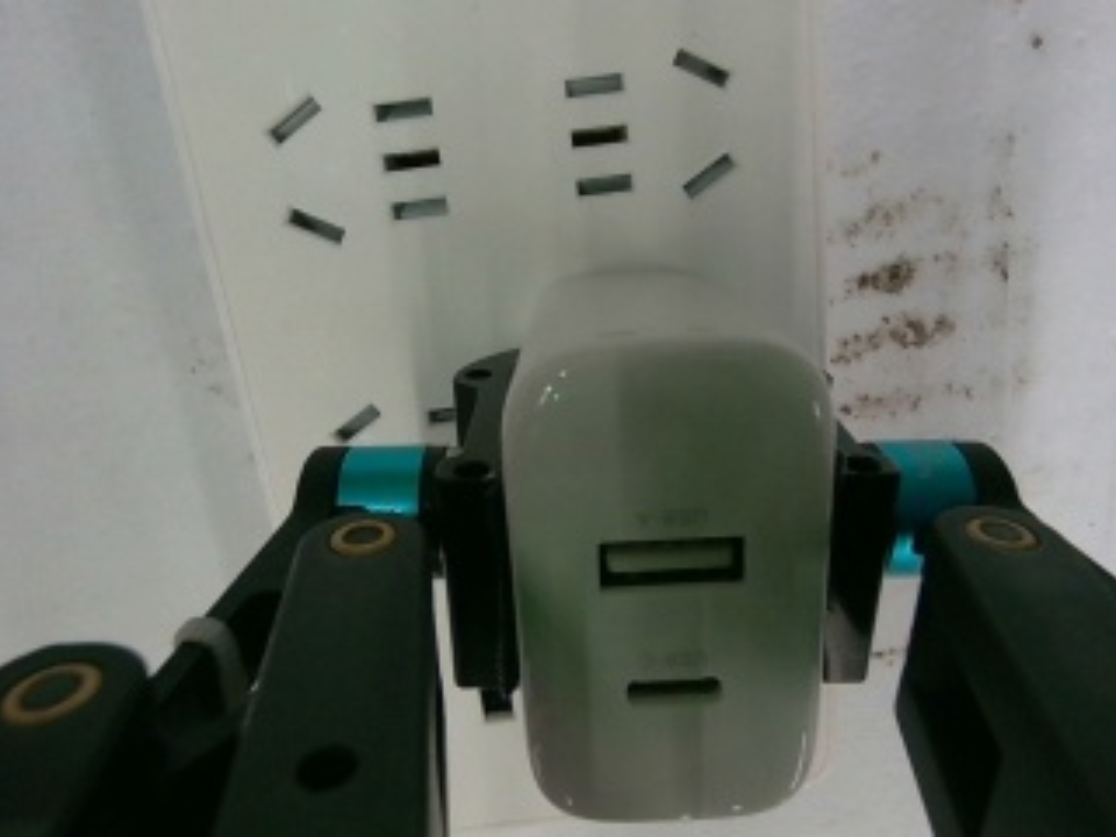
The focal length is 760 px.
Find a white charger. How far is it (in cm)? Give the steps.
Pixel: (667, 402)
Opposite edges: (510, 544), (828, 544)
Span in the image = 828 - 510 = 318 px
Real span ≈ 3.1 cm
Distance from the camera = focal length * real span / span in the image = 760 * 3.1 / 318 = 7.4 cm
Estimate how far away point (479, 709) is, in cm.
11.8
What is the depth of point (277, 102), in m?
0.099
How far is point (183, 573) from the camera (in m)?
0.149
